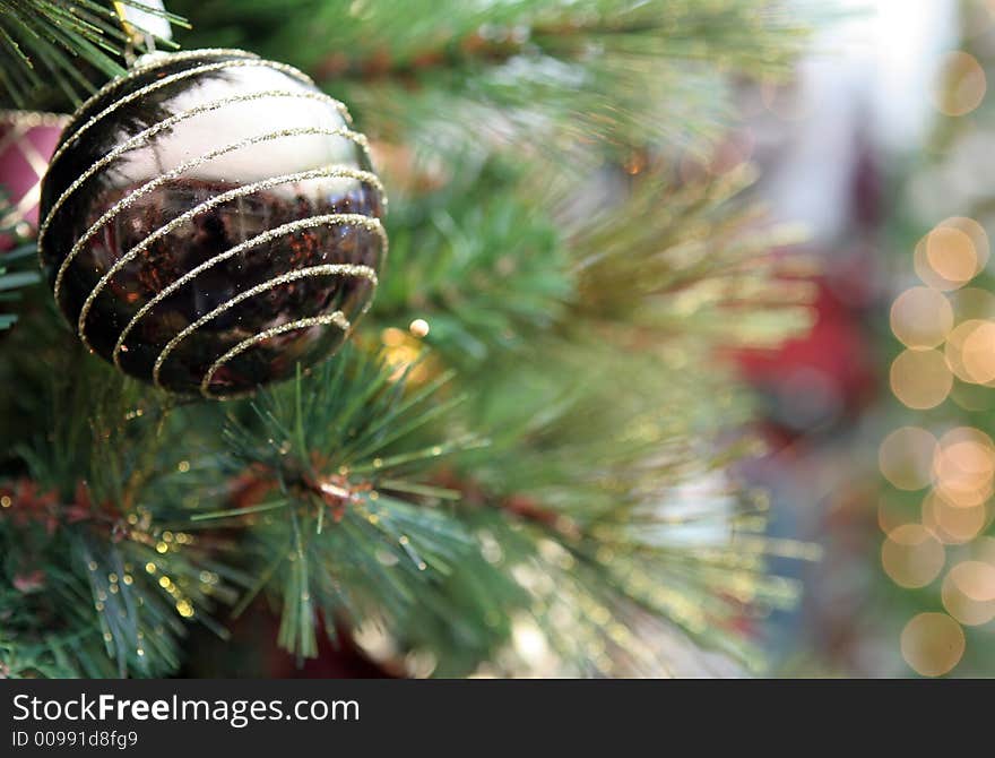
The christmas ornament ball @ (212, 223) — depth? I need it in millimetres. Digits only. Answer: 276
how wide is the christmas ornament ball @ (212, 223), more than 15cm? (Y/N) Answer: N
